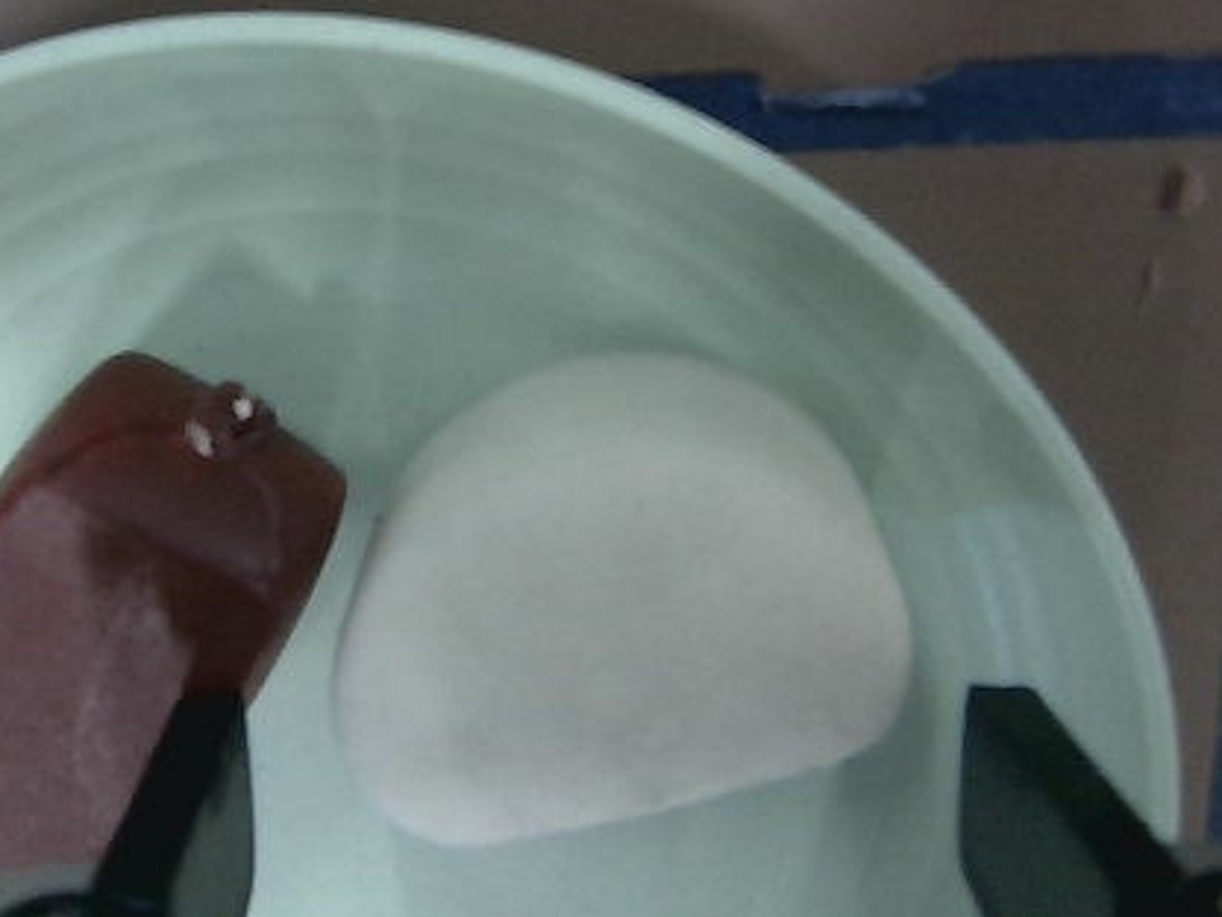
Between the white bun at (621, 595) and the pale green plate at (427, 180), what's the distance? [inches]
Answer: 2.2 in
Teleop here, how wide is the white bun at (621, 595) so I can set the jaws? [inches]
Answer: 2.7 in
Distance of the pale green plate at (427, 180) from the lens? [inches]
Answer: 6.3 in
